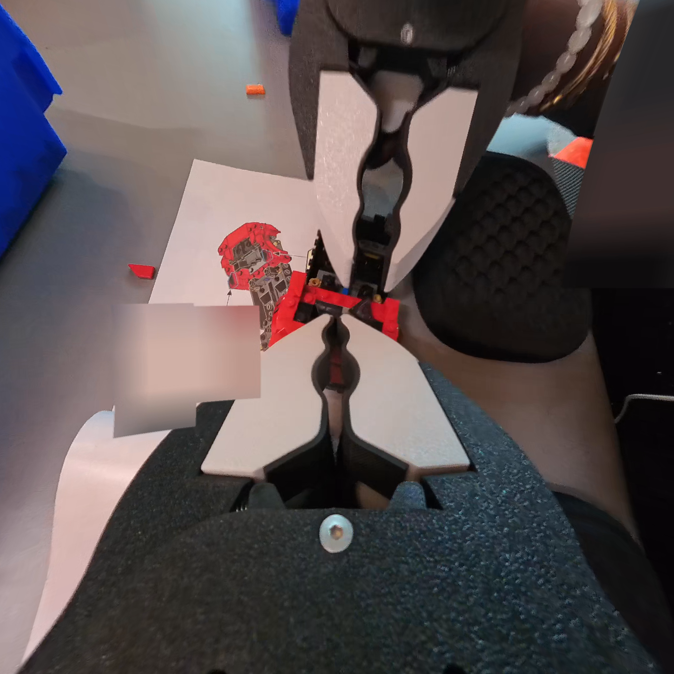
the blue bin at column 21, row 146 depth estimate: 16.1 centimeters
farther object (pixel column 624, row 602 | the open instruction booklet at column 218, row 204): the open instruction booklet at column 218, row 204
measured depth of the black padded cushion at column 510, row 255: 20.0 centimeters
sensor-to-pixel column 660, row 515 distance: 15.6 centimeters
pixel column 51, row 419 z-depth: 14.4 centimeters
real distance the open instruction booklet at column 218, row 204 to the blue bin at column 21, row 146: 10.4 centimeters
